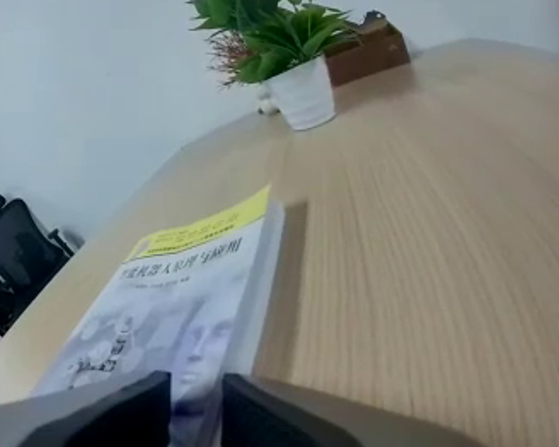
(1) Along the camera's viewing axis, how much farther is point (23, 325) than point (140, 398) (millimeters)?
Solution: 191 millimetres
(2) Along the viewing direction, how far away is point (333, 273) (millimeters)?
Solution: 167 millimetres
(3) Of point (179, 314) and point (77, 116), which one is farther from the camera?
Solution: Point (77, 116)
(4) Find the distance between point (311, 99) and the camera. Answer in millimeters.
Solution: 393 millimetres
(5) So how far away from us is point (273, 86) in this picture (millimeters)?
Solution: 388 millimetres
